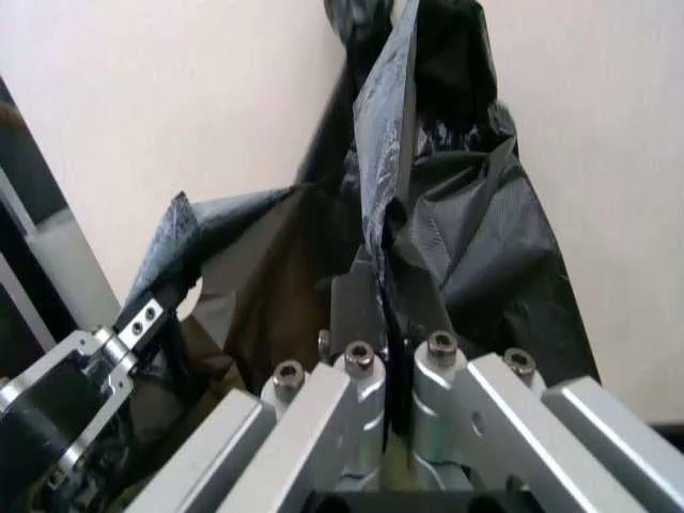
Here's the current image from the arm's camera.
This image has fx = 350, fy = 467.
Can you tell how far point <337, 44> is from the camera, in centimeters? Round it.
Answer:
Roughly 42 centimeters.
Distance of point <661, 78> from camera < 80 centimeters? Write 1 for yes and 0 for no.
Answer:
1
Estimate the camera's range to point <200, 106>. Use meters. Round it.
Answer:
Roughly 0.49 meters.
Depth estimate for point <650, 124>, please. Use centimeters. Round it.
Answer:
Roughly 40 centimeters.
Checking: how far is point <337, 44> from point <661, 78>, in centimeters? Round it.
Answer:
Roughly 36 centimeters.
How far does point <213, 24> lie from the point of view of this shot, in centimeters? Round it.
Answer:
Roughly 45 centimeters.
